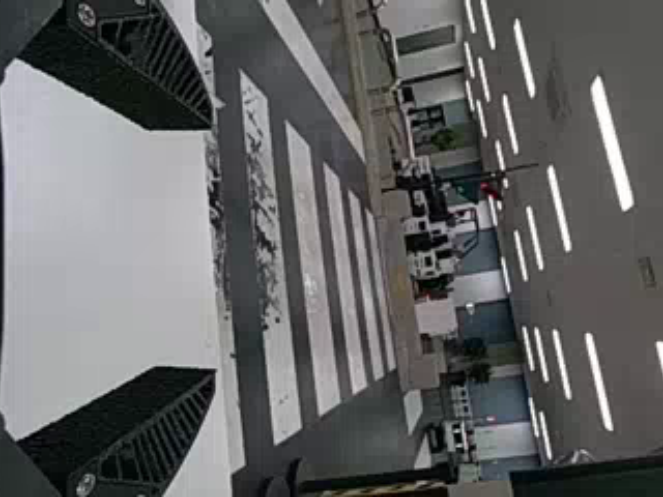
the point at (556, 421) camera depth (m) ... 9.20
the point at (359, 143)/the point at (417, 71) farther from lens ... point at (417, 71)
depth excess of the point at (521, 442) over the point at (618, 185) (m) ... 9.40
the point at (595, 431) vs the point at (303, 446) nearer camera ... point at (303, 446)
